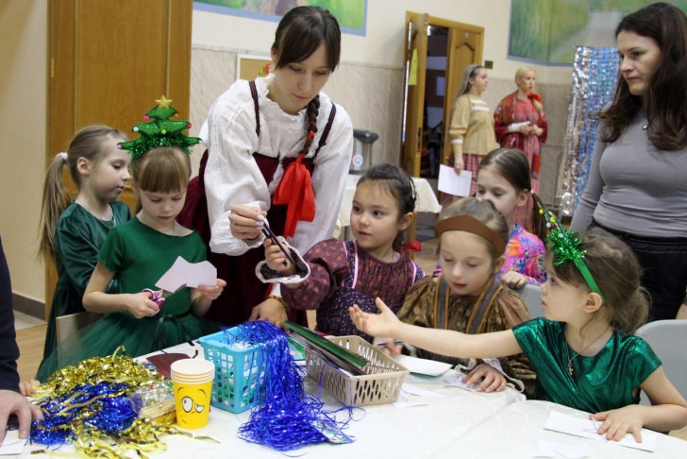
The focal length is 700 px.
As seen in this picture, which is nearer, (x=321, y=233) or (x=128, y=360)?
(x=128, y=360)

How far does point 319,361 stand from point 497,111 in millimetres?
6530

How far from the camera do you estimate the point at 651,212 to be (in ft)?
7.24

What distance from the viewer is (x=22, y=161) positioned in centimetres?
430

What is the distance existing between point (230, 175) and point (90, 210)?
74 cm

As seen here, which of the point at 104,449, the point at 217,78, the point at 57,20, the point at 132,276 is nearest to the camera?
the point at 104,449

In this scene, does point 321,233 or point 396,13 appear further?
point 396,13

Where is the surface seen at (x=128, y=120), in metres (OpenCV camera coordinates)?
(-1.27, -0.64, 4.13)

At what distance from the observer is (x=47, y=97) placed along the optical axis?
403 centimetres

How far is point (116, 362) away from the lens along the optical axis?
148 centimetres

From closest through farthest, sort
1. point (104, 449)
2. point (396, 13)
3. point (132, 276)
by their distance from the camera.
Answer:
point (104, 449), point (132, 276), point (396, 13)

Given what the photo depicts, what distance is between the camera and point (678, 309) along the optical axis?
222 centimetres

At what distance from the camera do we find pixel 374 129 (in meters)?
7.06

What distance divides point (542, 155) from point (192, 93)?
667cm

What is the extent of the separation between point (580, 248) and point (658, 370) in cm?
32

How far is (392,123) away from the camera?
23.9 ft

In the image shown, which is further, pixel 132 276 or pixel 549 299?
pixel 132 276

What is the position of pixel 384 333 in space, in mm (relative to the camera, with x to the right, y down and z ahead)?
(95, 241, 1616)

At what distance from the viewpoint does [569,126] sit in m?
9.16

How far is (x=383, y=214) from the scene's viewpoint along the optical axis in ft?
6.75

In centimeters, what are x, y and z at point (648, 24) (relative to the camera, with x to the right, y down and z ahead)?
(92, -62, 211)

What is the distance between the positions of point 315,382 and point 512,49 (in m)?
8.53

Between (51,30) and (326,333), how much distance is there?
113 inches
